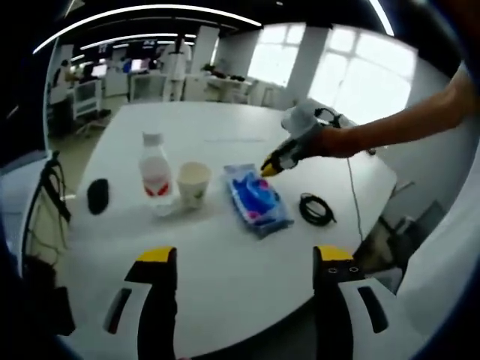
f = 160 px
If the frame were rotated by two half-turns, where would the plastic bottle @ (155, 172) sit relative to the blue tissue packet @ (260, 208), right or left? Left
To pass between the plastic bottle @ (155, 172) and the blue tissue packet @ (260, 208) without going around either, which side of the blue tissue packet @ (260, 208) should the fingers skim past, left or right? Left
